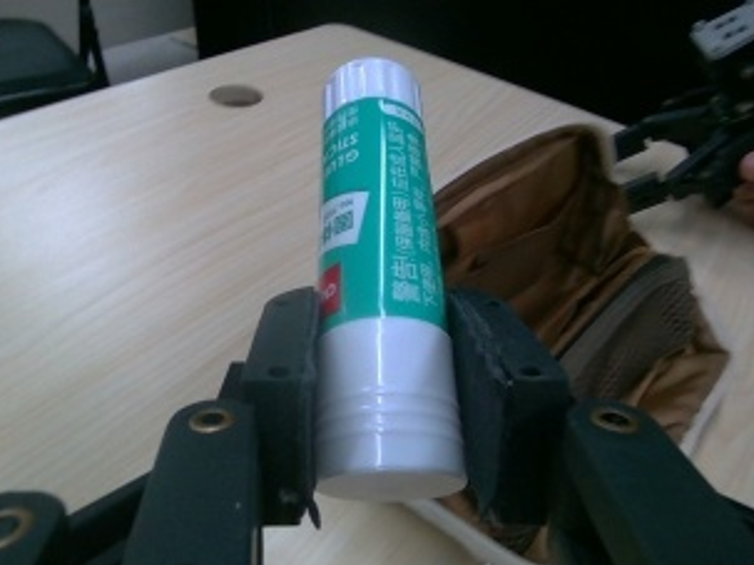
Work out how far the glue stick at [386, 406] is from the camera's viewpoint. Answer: 85 mm.
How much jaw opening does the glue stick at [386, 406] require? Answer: 23 mm.
